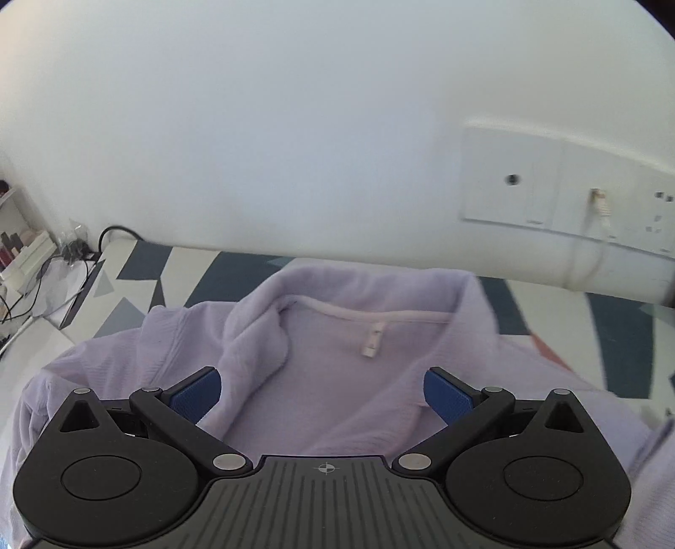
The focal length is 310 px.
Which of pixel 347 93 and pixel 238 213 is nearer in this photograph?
pixel 347 93

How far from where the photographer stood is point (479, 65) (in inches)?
6.63

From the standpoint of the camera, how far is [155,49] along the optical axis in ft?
0.742

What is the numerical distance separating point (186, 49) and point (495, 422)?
0.369m

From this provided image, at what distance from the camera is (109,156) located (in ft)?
1.183

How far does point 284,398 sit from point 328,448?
0.235ft

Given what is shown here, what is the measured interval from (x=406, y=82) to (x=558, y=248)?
0.212 meters

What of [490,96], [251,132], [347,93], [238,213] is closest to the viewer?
[490,96]

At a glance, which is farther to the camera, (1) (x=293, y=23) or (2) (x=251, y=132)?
(2) (x=251, y=132)

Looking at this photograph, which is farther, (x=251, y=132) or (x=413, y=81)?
(x=251, y=132)

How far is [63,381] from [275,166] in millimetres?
321

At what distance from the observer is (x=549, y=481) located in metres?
0.042

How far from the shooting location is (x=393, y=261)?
0.337 metres

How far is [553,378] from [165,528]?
26.6 cm

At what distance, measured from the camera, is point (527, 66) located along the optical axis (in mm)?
150

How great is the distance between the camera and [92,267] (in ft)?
1.646

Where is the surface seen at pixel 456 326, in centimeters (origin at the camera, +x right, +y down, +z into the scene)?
(10.0, 2.5, 21.8)

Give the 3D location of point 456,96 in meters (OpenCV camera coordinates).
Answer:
(0.105, -0.154, 0.195)

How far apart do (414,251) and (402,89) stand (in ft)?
0.543

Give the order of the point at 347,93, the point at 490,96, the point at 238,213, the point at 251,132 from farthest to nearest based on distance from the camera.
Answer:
1. the point at 238,213
2. the point at 251,132
3. the point at 347,93
4. the point at 490,96

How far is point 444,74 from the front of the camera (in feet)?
0.609

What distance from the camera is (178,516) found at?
0.040 metres

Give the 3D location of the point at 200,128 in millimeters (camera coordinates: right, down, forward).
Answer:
(-134, -181, 294)
